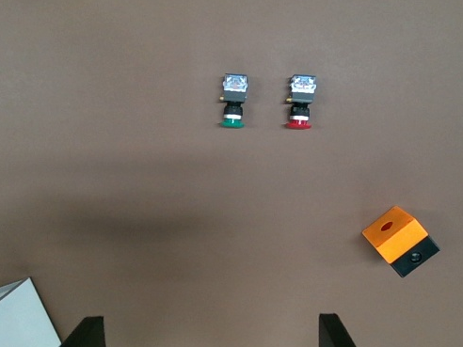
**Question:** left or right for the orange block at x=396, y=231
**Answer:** I'd say right.

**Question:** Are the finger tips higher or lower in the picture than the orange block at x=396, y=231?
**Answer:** The finger tips are lower in the picture.

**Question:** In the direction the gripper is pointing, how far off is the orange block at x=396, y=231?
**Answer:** Roughly 14.5 inches ahead of the tips.

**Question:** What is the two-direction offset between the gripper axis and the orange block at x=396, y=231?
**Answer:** The gripper should go 9.9 inches to the right and 1.9 inches down.

